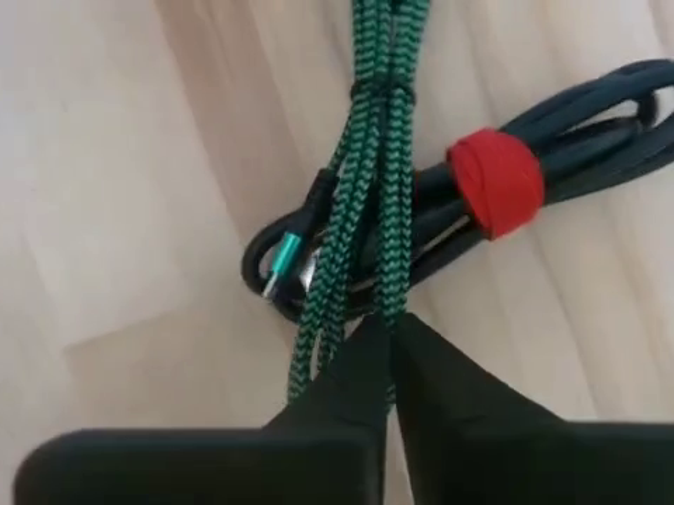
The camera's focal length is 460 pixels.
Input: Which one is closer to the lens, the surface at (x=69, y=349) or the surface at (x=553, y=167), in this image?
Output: the surface at (x=553, y=167)
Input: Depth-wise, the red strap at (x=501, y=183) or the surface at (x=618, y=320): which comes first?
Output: the red strap at (x=501, y=183)
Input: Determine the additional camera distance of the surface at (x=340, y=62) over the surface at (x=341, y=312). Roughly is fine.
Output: about 22 millimetres
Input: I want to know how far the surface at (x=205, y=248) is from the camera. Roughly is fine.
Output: about 142 millimetres
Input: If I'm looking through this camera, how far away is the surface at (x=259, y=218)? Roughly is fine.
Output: about 141 millimetres
